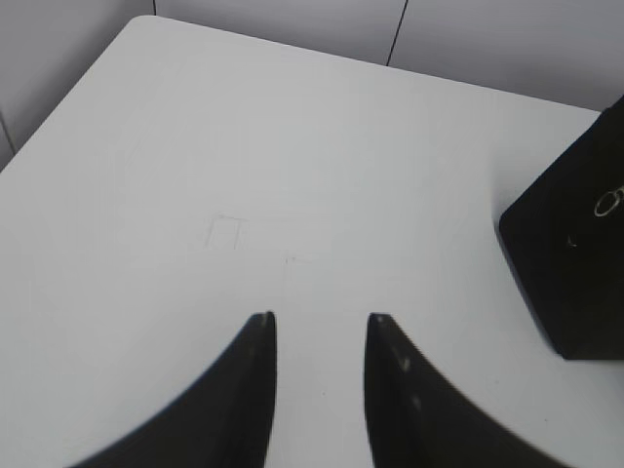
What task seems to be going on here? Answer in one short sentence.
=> The gripper is over a mostly empty white surface, perhaps about to handle the black item at the right, but the exact task isn't clear.
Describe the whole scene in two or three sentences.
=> Two dark, blurry gripper fingers reach in from the bottom over a plain white surface that is mostly empty. A black object with a small loop-like detail is partly in view at the right edge. Beyond the far edge of the surface is a plain grey background with a thin dark line in it.
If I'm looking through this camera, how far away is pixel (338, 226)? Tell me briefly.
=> Roughly 0.44m.
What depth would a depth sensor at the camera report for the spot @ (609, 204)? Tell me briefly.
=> That's 0.34m.
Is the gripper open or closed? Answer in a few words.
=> Open, with a gap between its fingers.
